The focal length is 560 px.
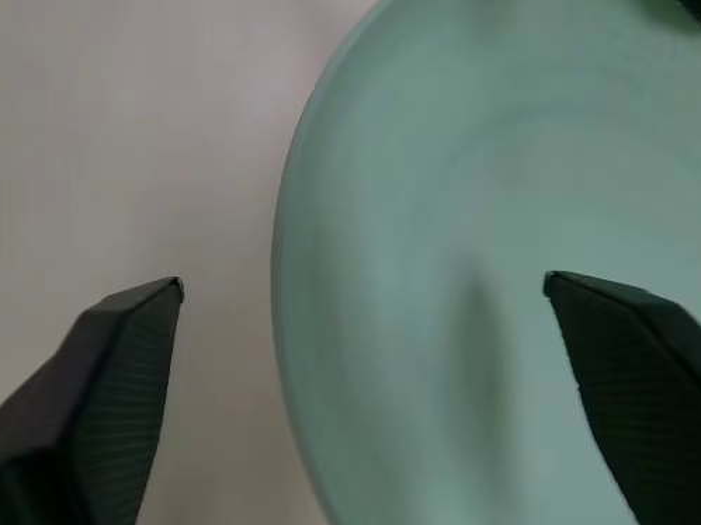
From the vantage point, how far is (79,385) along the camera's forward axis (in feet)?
0.21

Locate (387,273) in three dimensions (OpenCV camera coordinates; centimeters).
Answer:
(0.8, 0.2, 12.4)

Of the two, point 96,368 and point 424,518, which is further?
point 424,518

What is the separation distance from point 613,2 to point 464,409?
118 mm

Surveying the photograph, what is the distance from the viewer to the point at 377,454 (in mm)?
112

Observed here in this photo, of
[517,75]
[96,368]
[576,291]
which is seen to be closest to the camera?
[96,368]

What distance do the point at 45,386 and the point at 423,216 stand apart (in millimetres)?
91

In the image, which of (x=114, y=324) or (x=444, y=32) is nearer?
(x=114, y=324)

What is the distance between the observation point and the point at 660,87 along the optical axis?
164 mm

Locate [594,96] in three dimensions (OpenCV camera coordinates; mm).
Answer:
(68, -47, 159)

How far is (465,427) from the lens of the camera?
0.411ft

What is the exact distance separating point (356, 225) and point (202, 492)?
0.307 feet

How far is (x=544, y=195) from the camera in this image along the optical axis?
0.488 feet

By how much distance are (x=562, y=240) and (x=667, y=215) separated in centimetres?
4.0

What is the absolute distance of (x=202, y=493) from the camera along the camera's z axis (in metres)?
0.16

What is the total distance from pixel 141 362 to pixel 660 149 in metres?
0.16

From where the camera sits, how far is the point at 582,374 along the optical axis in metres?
0.10

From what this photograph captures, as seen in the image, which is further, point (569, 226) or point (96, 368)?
point (569, 226)

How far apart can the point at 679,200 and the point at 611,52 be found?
0.154 feet

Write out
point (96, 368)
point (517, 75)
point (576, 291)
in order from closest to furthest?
point (96, 368) < point (576, 291) < point (517, 75)

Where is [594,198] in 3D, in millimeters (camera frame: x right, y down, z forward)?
(67, -18, 156)

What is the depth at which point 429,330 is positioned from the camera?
0.13 metres

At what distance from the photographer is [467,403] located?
0.415ft
